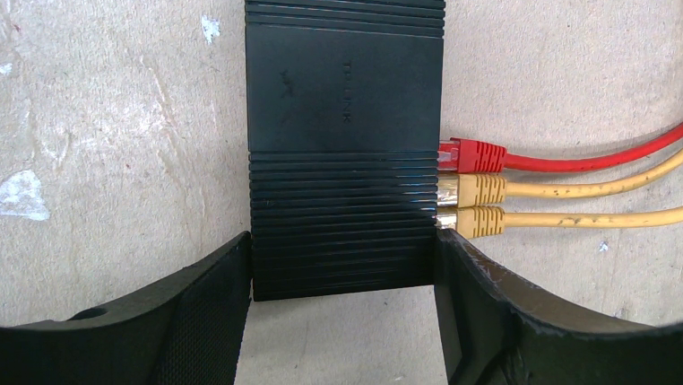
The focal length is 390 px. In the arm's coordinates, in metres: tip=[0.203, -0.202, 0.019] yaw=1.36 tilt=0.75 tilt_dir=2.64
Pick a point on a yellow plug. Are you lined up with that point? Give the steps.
Yellow plug: at (464, 189)
Going straight down, the gripper lands at: (351, 236)
Offset right in the image ~ 0.043 m
Offset up in the image ~ 0.017 m
Image right, in the arm's axes = (cos(yaw), sin(yaw)) = (cos(1.36), sin(1.36)) = (0.209, 0.978)
Image up, in the arm's axes = (-sin(yaw), cos(yaw)) = (-0.978, 0.209)
Move = offset right * image right + offset up * image up = 0.043 * (0.209, 0.978) + 0.017 * (-0.978, 0.209) = (-0.008, 0.046) m
Target = tip + move = (0.203, -0.202) + (-0.008, 0.046) = (0.195, -0.156) m
Length of the move = sqrt((-0.008)**2 + 0.046**2) = 0.047 m
Lined up (within 0.02 m)? 0.047 >= 0.02, so no
